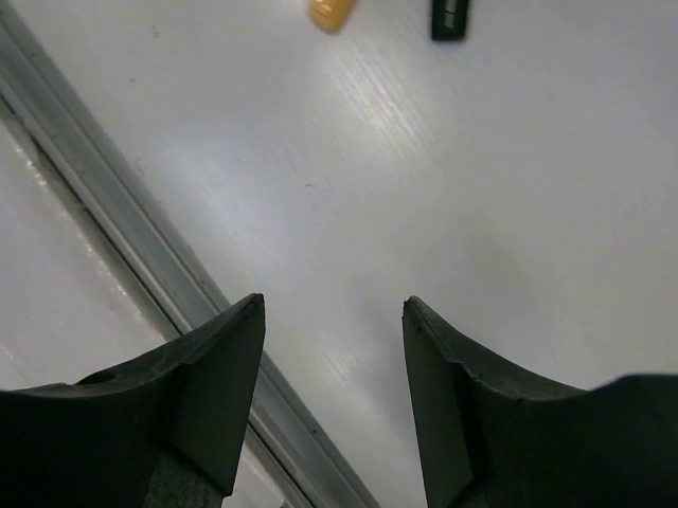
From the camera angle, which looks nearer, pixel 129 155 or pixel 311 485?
pixel 129 155

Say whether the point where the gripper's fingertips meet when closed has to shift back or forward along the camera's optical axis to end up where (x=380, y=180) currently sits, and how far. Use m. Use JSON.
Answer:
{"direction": "forward", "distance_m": 0.150}

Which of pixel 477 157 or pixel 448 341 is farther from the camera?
pixel 477 157

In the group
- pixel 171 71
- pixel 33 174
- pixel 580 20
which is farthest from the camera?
pixel 33 174

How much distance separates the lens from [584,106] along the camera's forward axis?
10.61 inches

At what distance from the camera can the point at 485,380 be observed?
75mm

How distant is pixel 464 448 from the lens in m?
0.07

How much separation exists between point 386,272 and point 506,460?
0.25 metres

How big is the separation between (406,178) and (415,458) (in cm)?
22.0

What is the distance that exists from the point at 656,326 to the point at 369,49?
10.83 inches

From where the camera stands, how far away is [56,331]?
361 mm

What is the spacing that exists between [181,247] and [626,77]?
0.34 meters

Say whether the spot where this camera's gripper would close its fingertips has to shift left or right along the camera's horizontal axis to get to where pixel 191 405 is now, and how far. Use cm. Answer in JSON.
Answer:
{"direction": "left", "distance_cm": 2.5}

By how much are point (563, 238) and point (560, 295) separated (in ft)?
0.13

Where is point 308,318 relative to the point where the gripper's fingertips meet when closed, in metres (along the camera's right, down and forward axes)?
(-0.025, 0.033, 0.176)

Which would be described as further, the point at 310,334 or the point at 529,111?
the point at 310,334

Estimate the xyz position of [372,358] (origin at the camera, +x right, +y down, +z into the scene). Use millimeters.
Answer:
(18, 83, 321)

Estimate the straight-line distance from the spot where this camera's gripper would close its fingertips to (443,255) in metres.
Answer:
0.17

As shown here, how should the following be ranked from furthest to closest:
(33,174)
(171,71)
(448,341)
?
(33,174)
(171,71)
(448,341)

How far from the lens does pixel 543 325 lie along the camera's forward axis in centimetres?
29.5

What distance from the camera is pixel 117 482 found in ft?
0.20

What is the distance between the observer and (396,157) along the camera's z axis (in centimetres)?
29.4

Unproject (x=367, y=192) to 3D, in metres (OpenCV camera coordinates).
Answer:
(0.014, -0.043, 0.302)

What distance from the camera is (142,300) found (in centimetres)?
34.9

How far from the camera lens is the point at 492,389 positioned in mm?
66

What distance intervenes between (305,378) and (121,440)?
286 mm

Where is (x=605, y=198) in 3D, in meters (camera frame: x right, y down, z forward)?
(0.172, -0.035, 0.276)
